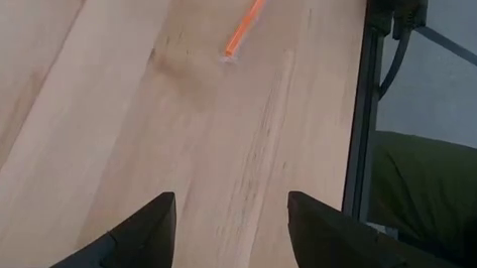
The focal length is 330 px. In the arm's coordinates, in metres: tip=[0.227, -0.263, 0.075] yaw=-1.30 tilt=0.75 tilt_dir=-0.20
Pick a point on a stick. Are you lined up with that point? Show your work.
Stick: at (252, 13)
Spot straight below the gripper: (169, 226)
Offset right in the picture ≈ 0.055 m
Offset up in the picture ≈ 0.151 m
Picture right, in the arm's axes = (cos(yaw), sin(yaw)) = (cos(-1.30), sin(-1.30)) = (0.267, -0.964)
Picture up, in the arm's axes = (-sin(yaw), cos(yaw)) = (0.964, 0.267)
Move = offset right · picture right + offset up · picture up = 0.055 · (0.267, -0.964) + 0.151 · (0.964, 0.267) = (0.160, -0.013) m
Goal = tip + move = (0.227, -0.263) + (0.160, -0.013) = (0.387, -0.276) m
Length of the move = √(0.160² + (-0.013)²) = 0.161 m
Lined up (within 0.02 m)? 0.161 ≥ 0.02, so no
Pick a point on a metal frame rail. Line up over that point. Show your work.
Metal frame rail: at (363, 119)
Spot straight below the gripper: (169, 226)
Offset right in the picture ≈ 0.148 m
Offset up in the picture ≈ 0.084 m
Picture right, in the arm's axes = (cos(yaw), sin(yaw)) = (cos(-1.30), sin(-1.30)) = (0.267, -0.964)
Picture up, in the arm's axes = (-sin(yaw), cos(yaw)) = (0.964, 0.267)
Move = offset right · picture right + offset up · picture up = 0.148 · (0.267, -0.964) + 0.084 · (0.964, 0.267) = (0.120, -0.120) m
Goal = tip + move = (0.227, -0.263) + (0.120, -0.120) = (0.347, -0.383) m
Length of the move = √(0.120² + (-0.120)²) = 0.170 m
Already lined up (within 0.02 m)? 0.170 ≥ 0.02, so no
